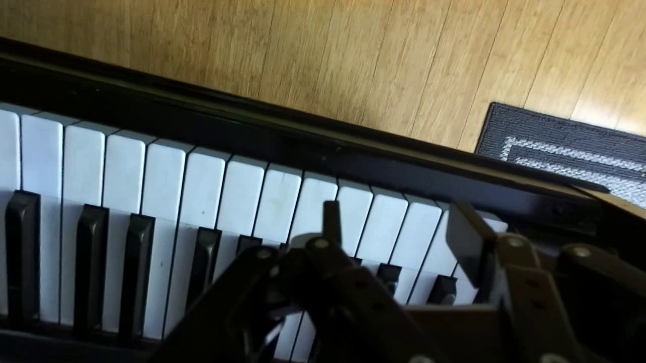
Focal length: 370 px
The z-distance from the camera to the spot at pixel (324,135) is 24.8 centimetres.
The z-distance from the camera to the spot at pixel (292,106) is 95.6 centimetres.
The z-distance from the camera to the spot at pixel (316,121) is 28.1 centimetres.
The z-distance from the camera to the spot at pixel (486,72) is 92.3 centimetres.
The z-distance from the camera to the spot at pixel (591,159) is 100.5 centimetres.
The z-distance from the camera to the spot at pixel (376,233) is 24.4 centimetres.
